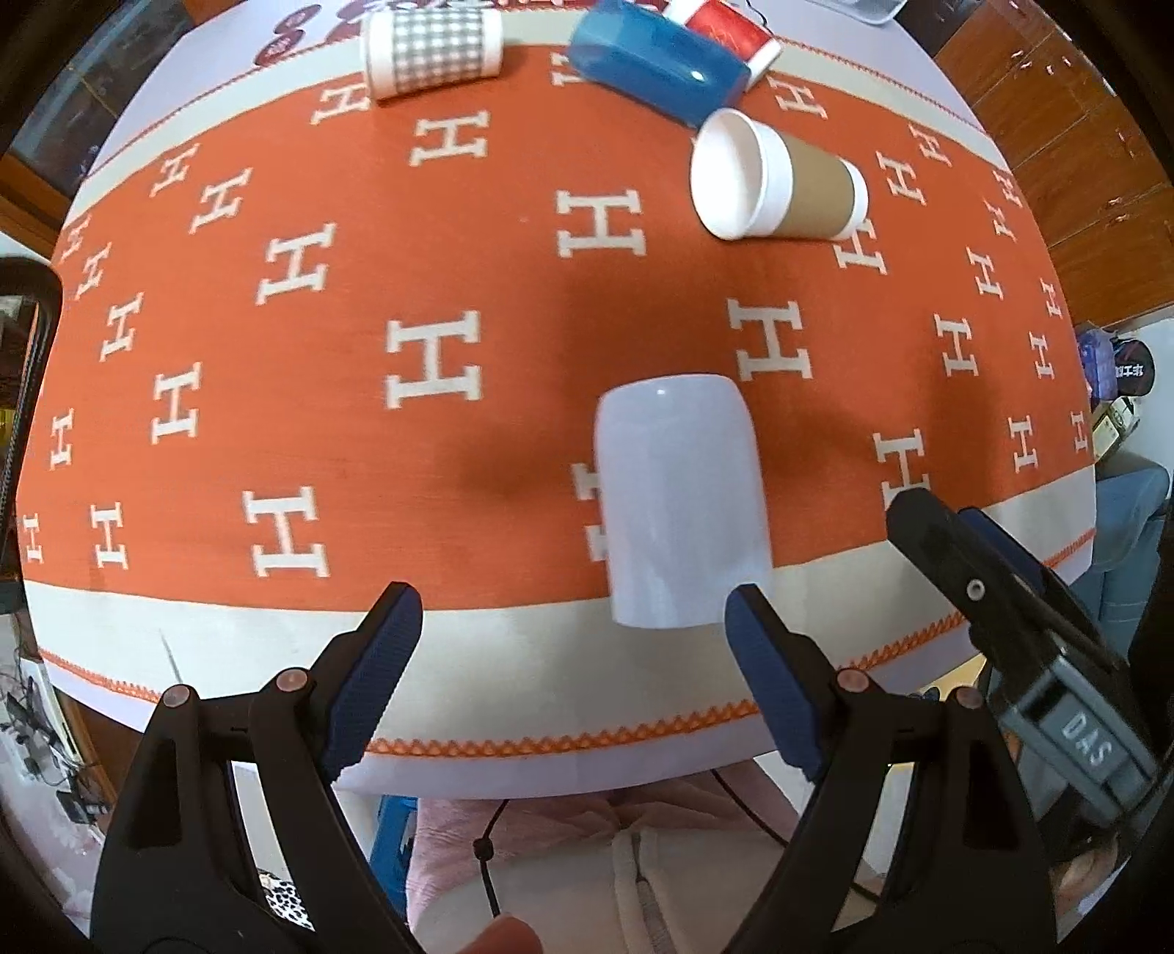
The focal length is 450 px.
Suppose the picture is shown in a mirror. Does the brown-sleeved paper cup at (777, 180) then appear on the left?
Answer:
yes
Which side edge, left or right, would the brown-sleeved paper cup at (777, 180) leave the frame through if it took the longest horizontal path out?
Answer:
left
